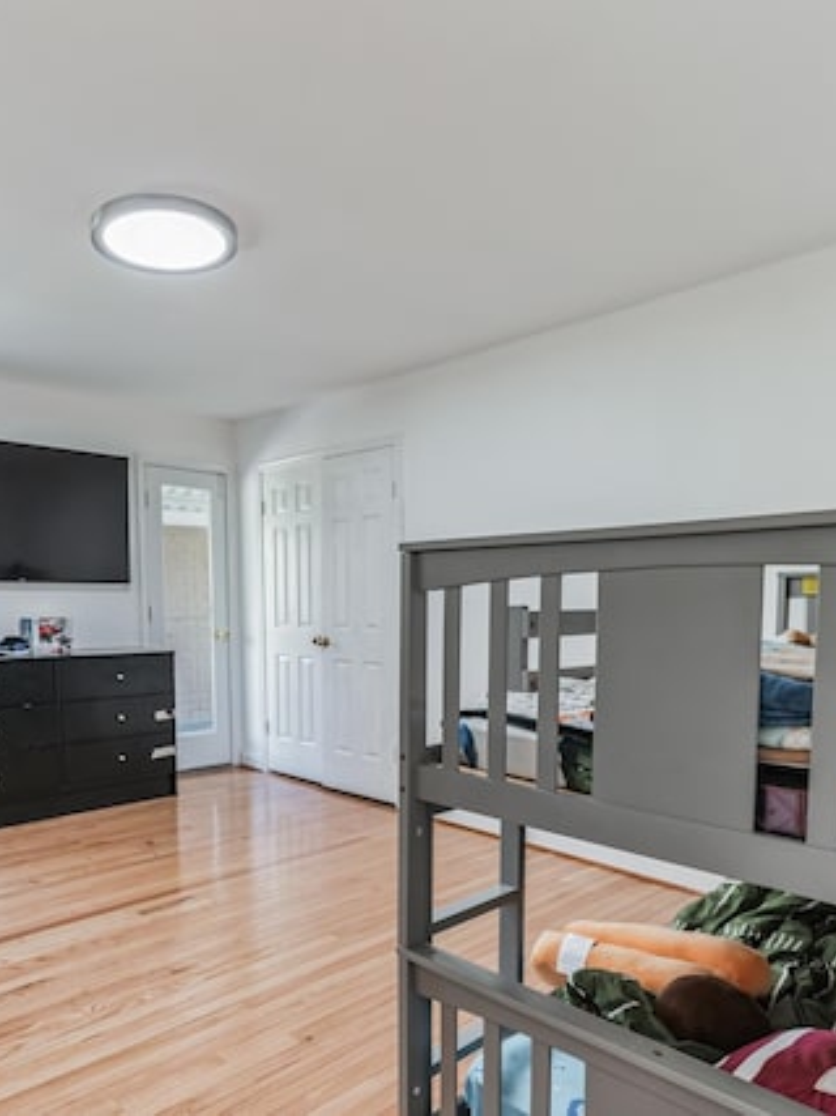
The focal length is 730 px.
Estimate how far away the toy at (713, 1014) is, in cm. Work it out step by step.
Edge pixels: (657, 995), (772, 1030)
Actual size ≈ 18.9 cm
Size in the image = sqrt((772 - 657)^2 + (1030 - 995)^2) = 120 px
Depth = focal length * actual size / size in the image = 730 * 18.9 / 120 = 115.0 cm
